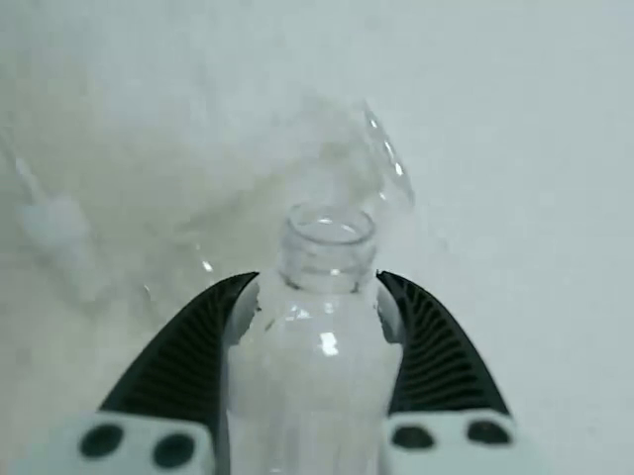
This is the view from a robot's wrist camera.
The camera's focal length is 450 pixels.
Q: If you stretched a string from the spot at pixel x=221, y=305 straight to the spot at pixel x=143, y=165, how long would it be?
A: 0.094 m
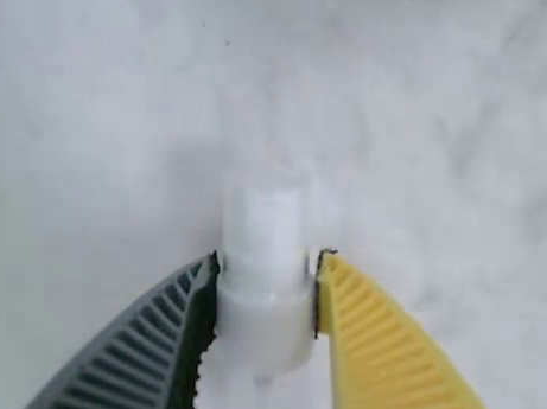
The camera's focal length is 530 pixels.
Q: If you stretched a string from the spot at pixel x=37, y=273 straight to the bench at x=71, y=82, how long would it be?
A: 0.055 m
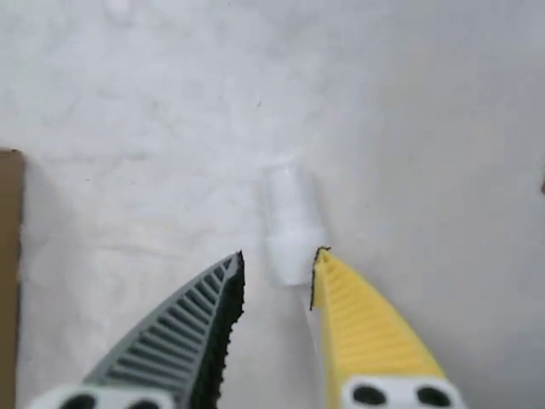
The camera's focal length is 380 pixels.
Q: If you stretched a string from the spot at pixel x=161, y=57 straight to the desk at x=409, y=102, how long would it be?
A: 0.102 m
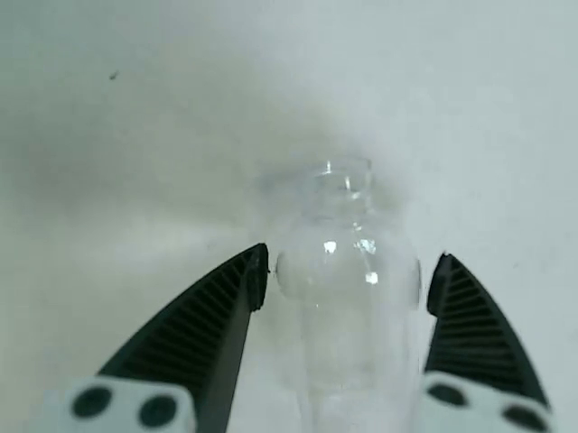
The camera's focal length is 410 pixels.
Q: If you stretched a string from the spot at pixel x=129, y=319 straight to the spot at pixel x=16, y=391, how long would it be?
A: 0.056 m
